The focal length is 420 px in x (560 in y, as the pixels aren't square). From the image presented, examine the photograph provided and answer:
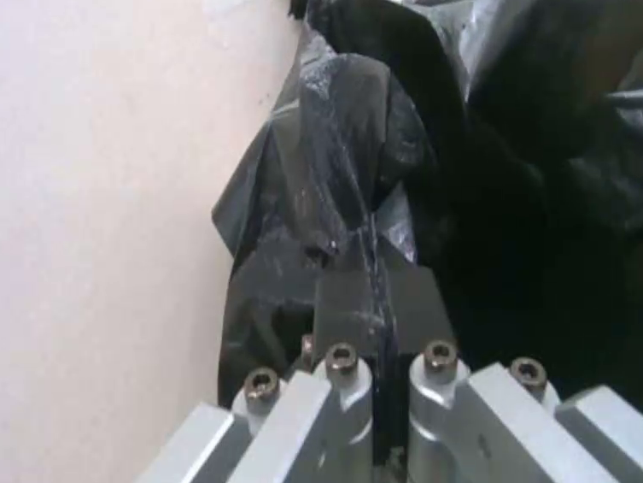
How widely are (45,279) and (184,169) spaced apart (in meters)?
0.10

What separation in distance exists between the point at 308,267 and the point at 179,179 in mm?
168

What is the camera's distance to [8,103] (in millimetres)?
268

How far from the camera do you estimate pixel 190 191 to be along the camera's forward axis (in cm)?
29.2

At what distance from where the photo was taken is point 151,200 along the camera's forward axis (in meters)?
0.29

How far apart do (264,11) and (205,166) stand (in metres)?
0.10

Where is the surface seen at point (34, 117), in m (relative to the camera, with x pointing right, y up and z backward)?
(-0.183, 0.060, -0.270)

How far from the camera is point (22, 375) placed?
277 mm

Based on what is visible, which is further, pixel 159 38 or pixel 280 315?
pixel 159 38

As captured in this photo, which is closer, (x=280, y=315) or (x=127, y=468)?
(x=280, y=315)

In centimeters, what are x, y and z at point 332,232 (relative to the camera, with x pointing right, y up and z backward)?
(0.4, 0.3, -15.3)

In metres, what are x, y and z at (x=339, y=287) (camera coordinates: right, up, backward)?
(0.006, -0.011, -0.131)

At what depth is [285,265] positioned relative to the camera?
6.21 inches

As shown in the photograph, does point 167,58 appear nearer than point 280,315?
No

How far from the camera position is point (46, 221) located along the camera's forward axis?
273 millimetres

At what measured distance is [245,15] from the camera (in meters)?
0.30

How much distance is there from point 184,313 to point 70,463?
10.6 centimetres

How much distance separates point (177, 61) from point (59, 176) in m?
0.09

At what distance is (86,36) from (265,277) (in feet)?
0.68

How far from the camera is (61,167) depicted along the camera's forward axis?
0.27 metres

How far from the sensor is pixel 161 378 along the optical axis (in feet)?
0.98
